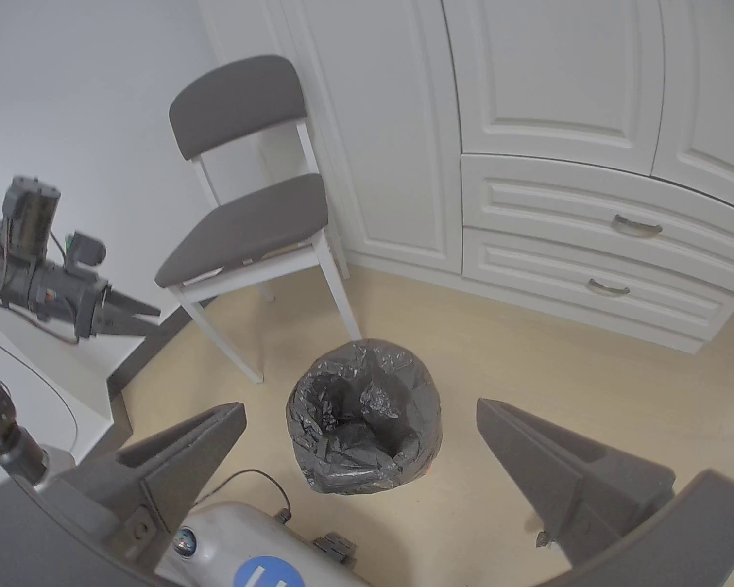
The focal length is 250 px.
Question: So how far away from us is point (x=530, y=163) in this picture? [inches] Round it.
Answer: 17 in or so.

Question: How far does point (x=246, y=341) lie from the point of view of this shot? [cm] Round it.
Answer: About 85 cm.

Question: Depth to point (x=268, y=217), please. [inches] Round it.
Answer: About 19 in.

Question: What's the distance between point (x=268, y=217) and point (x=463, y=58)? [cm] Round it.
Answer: They're about 50 cm apart.

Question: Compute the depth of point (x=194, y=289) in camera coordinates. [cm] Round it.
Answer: About 46 cm.

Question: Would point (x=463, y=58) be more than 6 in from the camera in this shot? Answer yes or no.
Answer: yes

